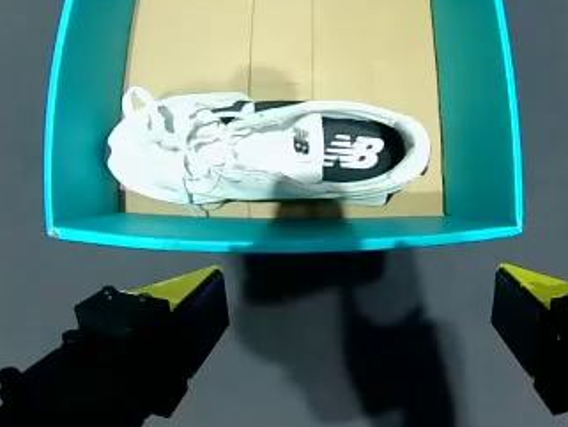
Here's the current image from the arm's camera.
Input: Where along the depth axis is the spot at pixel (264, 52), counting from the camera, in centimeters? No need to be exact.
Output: Depth: 37cm.
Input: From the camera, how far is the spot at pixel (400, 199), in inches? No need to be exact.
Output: The camera is 15in from the spot at pixel (400, 199).
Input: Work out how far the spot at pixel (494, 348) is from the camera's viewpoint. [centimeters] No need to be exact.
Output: Looks like 40cm.
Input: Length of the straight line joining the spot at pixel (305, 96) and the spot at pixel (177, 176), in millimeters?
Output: Somewhere around 159mm.
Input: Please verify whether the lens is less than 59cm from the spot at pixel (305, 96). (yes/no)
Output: Yes.
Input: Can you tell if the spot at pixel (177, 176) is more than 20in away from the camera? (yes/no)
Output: No.
